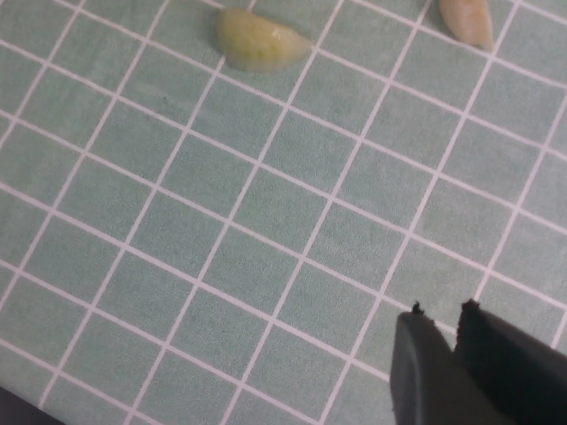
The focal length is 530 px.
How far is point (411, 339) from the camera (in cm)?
9.8
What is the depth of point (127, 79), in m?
0.327
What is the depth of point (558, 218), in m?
0.304
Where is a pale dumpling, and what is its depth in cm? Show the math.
Pixel: (262, 46)
Endpoints: (217, 29), (296, 61)
Apparent size = √((296 − 217)² + (61 − 29)²) = 85 px
Real size ≈ 5.0 cm
Depth = focal length × real size / apparent size = 530 × 5.0 / 85 = 31.2 cm
